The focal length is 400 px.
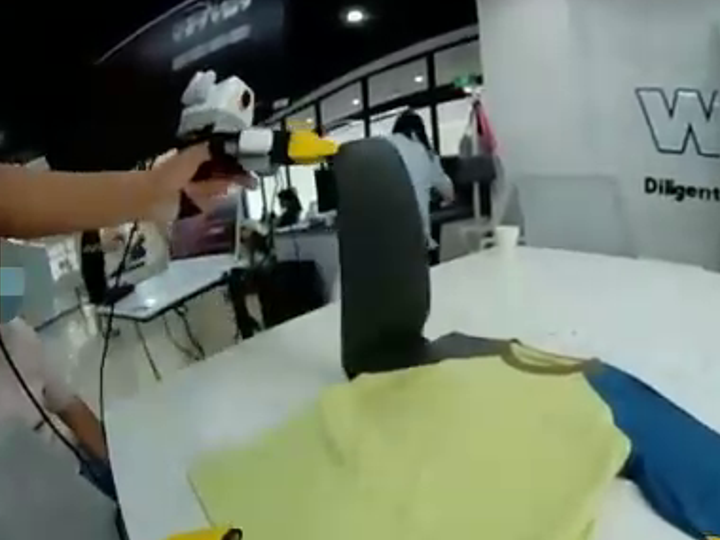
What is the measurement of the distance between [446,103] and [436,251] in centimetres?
200.4

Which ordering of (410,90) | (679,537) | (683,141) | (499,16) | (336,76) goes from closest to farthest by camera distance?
(679,537), (683,141), (499,16), (410,90), (336,76)

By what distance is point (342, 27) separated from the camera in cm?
428.8

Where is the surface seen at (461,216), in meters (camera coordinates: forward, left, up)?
(2.727, -0.687, 0.381)

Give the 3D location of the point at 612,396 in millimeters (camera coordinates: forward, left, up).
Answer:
(339, -260, -126)

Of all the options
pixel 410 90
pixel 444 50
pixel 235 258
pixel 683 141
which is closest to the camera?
pixel 235 258

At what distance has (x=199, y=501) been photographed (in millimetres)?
320

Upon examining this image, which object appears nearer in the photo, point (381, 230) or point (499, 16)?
point (381, 230)

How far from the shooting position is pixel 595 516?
20.6cm

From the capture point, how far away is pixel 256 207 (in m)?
6.486

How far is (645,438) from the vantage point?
10.39 inches

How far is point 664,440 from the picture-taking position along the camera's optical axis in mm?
254

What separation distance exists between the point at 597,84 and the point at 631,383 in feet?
8.693

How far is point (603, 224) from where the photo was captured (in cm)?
122.3

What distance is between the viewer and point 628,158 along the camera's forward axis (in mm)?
2159

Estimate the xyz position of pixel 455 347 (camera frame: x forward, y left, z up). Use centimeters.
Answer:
(52.3, -12.9, -10.5)

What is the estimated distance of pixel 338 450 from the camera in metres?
0.359

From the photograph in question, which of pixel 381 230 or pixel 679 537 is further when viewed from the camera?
pixel 381 230

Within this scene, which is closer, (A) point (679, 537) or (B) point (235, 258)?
(A) point (679, 537)

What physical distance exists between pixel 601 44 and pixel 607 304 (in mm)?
2514

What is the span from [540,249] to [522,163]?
1739mm

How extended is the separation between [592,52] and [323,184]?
2.184 metres

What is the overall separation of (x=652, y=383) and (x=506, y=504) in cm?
25.5
